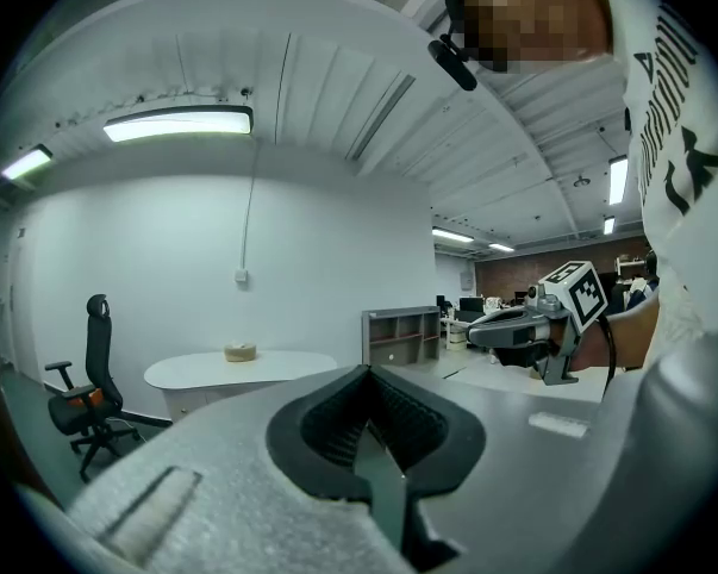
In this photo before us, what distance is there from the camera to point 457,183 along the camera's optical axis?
1.98m

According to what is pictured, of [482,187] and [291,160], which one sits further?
[482,187]

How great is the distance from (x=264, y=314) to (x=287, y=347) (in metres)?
0.32

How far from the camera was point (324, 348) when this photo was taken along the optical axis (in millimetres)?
1491

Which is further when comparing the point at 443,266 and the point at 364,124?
the point at 443,266

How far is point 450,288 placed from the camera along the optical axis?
489.6 centimetres

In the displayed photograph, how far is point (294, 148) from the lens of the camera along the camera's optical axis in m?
1.41

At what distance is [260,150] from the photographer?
1.28 metres

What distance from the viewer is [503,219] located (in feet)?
9.28

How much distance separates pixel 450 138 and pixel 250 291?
86.10 inches

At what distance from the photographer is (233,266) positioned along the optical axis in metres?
1.23

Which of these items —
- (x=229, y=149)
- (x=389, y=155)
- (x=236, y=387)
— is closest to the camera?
(x=236, y=387)

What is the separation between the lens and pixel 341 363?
5.084 ft

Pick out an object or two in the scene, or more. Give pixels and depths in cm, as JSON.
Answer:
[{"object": "table", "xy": [241, 367], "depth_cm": 95.3}]

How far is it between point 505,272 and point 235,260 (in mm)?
6269

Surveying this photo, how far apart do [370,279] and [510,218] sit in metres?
3.24

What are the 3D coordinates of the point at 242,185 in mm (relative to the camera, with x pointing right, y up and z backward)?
(-984, 846, -1237)

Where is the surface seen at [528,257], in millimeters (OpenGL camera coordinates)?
(4771, 793, -3912)
